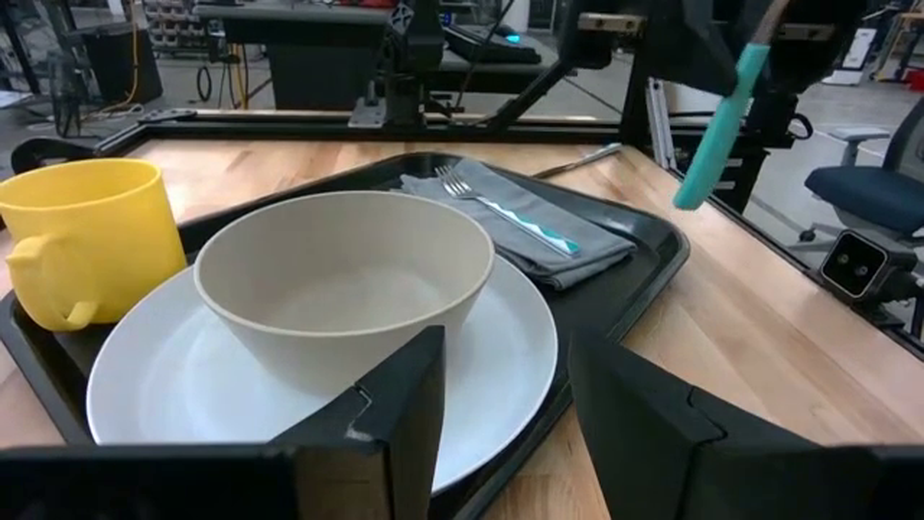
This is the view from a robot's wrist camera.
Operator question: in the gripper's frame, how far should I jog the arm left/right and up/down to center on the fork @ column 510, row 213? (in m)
right by 0.033 and down by 0.057
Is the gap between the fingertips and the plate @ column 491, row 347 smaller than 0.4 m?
yes
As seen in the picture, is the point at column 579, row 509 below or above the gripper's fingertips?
below
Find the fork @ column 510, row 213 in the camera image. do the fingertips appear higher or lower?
lower
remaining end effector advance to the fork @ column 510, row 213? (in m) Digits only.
0.365
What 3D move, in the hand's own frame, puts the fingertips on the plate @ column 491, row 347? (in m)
right by 0.006, down by 0.098 and forward by 0.169
